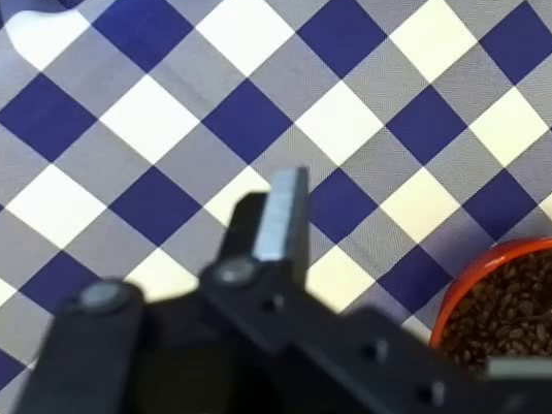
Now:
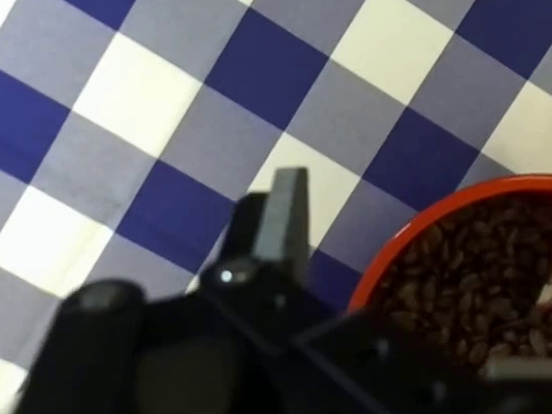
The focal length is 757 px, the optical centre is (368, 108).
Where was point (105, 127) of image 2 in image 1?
[312, 139]
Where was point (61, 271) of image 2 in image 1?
hidden
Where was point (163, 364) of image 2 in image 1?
on the gripper
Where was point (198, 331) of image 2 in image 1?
on the gripper
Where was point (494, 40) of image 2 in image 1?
out of view
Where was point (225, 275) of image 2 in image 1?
on the gripper
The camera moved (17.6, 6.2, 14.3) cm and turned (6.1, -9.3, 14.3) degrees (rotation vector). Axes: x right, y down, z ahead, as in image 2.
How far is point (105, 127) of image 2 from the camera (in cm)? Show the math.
Match in image 1: (312, 139)
Lens distortion: small
With the camera's turn undone = (312, 139) rotated by (-6.1, 9.3, -14.3) degrees = (454, 218)
Disparity in x = 454 - 105 = 349 px
Pixels from centre = 454 - 368 = 86 px
Depth = (focal length * move right - pixels from centre * move ahead) / disparity = (757 * 17.6 - 86 * 14.3) / 349 = (13323.2 - 1229.8) / 349 = 12093.4 / 349 = 34.7 cm
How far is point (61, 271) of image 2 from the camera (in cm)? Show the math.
Match in image 1: hidden, so can't triangulate
Estimated depth: about 35.7 cm
